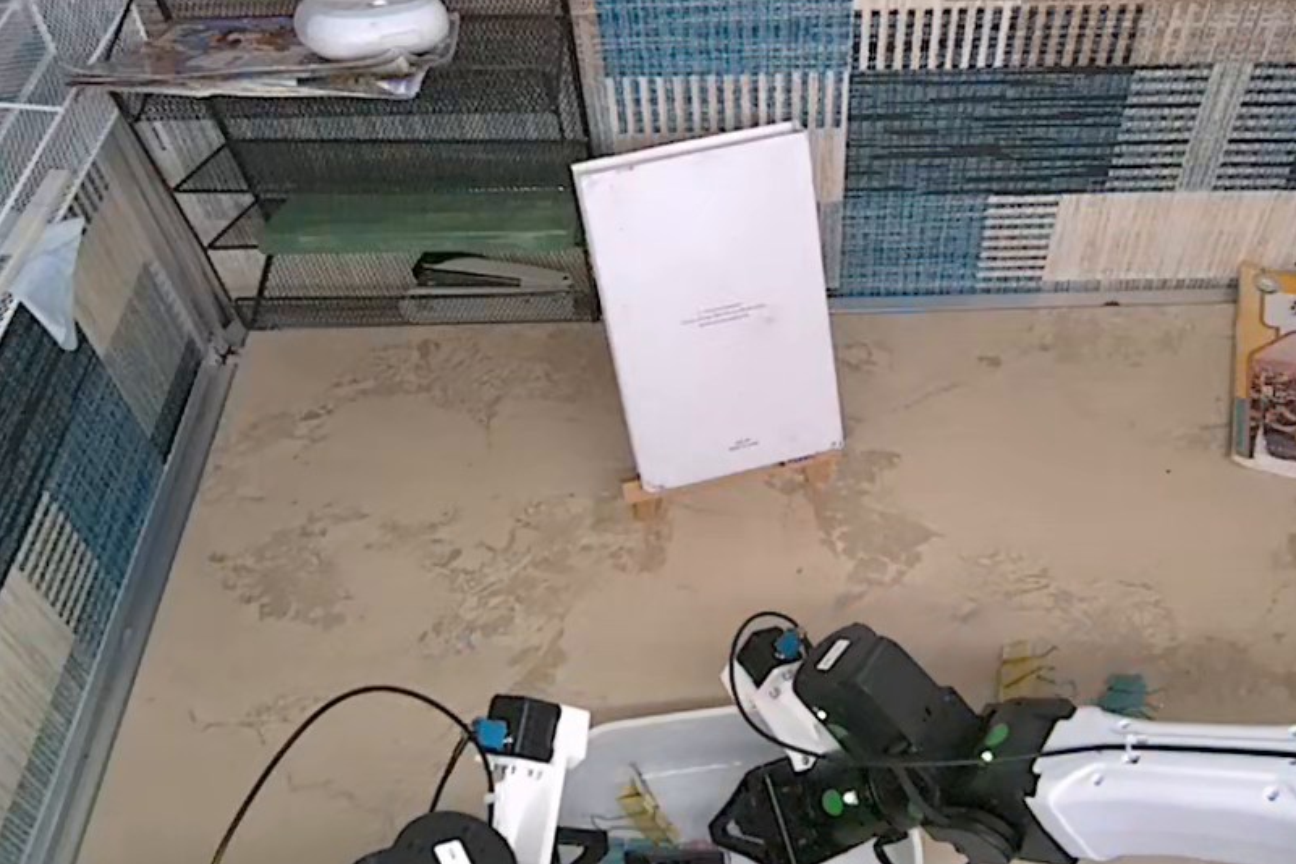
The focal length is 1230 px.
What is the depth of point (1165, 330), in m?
1.208
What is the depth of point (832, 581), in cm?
103.2
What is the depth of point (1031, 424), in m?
1.139
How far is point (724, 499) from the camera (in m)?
1.079
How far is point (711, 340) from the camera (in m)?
0.959
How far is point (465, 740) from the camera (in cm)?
61.5
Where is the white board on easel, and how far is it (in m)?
(722, 337), 0.959 m
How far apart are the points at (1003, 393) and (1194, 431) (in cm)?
17.5
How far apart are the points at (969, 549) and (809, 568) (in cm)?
13.9
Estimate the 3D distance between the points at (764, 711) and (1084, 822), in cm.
24.7
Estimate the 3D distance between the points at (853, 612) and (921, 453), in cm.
17.6
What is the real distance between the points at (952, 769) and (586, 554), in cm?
45.2
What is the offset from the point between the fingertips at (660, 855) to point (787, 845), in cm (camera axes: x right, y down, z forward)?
7.4, 0.4, 2.7
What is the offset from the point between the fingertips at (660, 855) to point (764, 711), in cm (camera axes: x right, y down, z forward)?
6.0, -6.4, 8.3
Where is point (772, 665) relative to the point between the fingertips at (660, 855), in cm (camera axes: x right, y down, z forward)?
6.5, -9.4, 7.9
